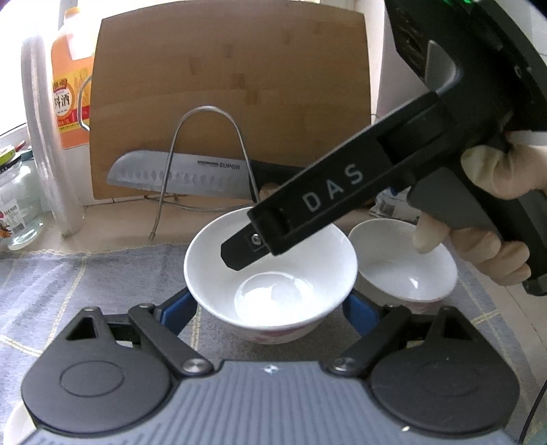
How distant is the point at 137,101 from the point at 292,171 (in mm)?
199

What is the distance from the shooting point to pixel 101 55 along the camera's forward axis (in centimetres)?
20.6

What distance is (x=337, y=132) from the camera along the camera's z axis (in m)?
0.284

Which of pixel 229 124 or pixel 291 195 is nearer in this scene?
pixel 291 195

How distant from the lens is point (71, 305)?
0.195 m

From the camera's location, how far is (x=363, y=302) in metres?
0.115

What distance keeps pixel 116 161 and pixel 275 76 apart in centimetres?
20.8

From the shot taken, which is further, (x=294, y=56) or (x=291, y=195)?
(x=294, y=56)

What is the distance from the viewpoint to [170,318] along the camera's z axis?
104 mm

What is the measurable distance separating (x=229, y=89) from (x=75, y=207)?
275 millimetres

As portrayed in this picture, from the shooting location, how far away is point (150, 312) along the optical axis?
0.098 m

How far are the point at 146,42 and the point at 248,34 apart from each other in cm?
12.4

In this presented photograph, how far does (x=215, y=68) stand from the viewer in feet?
0.793

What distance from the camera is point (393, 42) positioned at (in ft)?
0.937

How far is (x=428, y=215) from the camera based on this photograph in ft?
0.364

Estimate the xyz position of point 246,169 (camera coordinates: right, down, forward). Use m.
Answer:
(-0.027, -0.063, 0.268)

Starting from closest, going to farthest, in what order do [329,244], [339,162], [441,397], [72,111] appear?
1. [441,397]
2. [339,162]
3. [329,244]
4. [72,111]

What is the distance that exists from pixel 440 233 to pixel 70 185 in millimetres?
416

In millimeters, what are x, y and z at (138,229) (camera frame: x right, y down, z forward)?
(-175, 0, 304)

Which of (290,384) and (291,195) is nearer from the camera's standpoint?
(290,384)

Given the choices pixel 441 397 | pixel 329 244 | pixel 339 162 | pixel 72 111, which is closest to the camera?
pixel 441 397

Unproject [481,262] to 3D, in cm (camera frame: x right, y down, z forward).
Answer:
(11.0, 1.8, 9.9)
